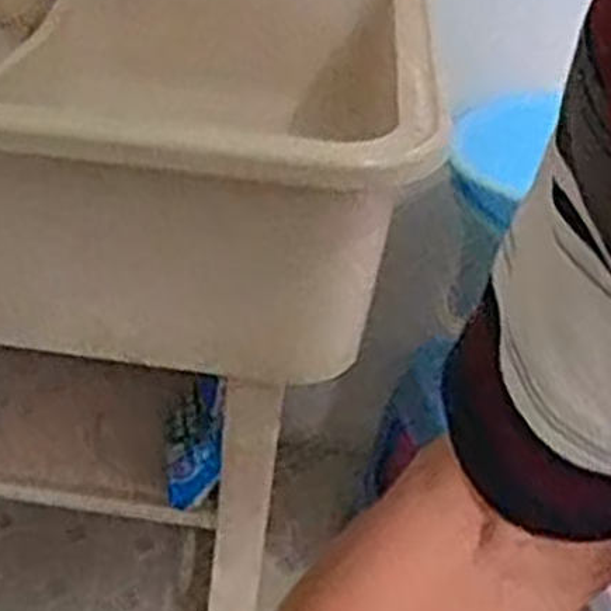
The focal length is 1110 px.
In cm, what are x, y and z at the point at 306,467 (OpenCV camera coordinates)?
(0.0, 24.6, 174.3)

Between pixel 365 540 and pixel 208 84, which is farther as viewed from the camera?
pixel 208 84

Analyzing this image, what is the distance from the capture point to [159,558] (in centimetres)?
161.3

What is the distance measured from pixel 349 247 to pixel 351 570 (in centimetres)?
52.3

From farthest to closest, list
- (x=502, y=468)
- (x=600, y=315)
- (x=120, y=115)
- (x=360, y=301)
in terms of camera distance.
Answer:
1. (x=120, y=115)
2. (x=360, y=301)
3. (x=502, y=468)
4. (x=600, y=315)

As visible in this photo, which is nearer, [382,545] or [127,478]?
[382,545]

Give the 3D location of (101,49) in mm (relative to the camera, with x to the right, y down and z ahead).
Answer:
(-237, -298, 1261)

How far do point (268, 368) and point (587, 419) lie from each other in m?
0.69

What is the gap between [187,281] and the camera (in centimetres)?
92.5

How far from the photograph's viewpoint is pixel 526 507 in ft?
1.40

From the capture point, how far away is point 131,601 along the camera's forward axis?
5.104 ft

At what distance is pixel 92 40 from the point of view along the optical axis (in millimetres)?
1259

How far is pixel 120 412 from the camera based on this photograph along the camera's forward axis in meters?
1.38

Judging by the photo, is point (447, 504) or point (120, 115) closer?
point (447, 504)

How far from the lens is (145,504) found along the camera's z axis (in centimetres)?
124.5

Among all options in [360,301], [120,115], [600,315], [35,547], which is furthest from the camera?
[35,547]

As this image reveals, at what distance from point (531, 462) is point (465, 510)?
0.03 metres

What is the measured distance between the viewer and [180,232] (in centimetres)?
87.8

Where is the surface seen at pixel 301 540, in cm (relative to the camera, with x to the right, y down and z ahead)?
(-0.9, 33.8, 165.8)

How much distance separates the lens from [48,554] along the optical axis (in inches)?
62.76

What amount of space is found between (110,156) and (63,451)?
59.1cm

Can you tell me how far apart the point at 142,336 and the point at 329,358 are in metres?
0.18

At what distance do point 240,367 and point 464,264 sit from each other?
41.0cm
